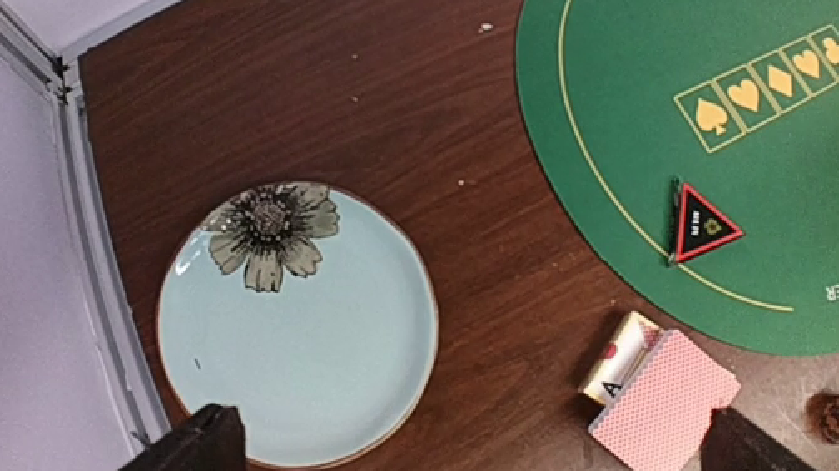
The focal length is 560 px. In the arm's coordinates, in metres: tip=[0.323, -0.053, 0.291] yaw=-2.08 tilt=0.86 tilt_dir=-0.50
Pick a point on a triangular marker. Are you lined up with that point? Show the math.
Triangular marker: pixel (703, 227)
Going straight down, the gripper lands at: (472, 413)
Offset right in the image ~ 0.171 m
Offset up in the image ~ 0.128 m
Image right, in the arm's axes = (cos(yaw), sin(yaw)) = (cos(-2.08), sin(-2.08)) = (-0.487, -0.873)
Image up, in the arm's axes = (-sin(yaw), cos(yaw)) = (0.873, -0.487)
Move = offset right * image right + offset up * image up = 0.171 * (-0.487, -0.873) + 0.128 * (0.873, -0.487) = (0.028, -0.212) m
Goal = tip + move = (0.323, -0.053) + (0.028, -0.212) = (0.351, -0.265) m
Distance to move = sqrt(0.028**2 + (-0.212)**2) = 0.214 m
Lined up (within 0.02 m)? 0.214 >= 0.02, so no
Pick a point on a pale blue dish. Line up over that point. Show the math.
Pale blue dish: pixel (322, 360)
Going straight down, the gripper lands at: (472, 413)
Offset right in the image ~ -0.101 m
Offset up in the image ~ 0.033 m
Image right, in the arm's axes = (cos(yaw), sin(yaw)) = (cos(-2.08), sin(-2.08)) = (-0.487, -0.873)
Image up, in the arm's axes = (-sin(yaw), cos(yaw)) = (0.873, -0.487)
Move = offset right * image right + offset up * image up = -0.101 * (-0.487, -0.873) + 0.033 * (0.873, -0.487) = (0.078, 0.072) m
Goal = tip + move = (0.323, -0.053) + (0.078, 0.072) = (0.401, 0.019) m
Distance to move = sqrt(0.078**2 + 0.072**2) = 0.106 m
Lined up to begin with (within 0.02 m)? 0.106 >= 0.02, so no
